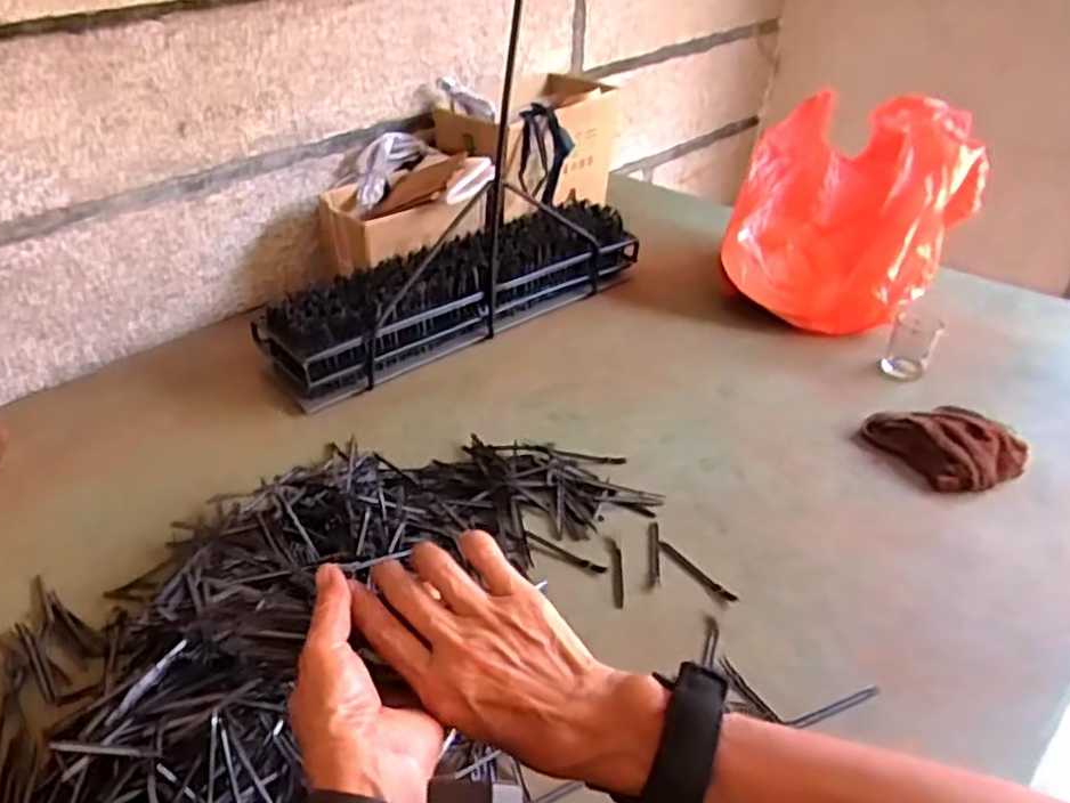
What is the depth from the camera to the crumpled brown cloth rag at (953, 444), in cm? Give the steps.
Opposite edges: (868, 444), (1028, 444)
True size parallel to the image plane ≈ 17.9 cm
Size in pixels = 1028 − 868 = 160 px
Focal length ≈ 760 px
Distance = focal length × true size / size in pixels = 760 × 17.9 / 160 = 85.0 cm
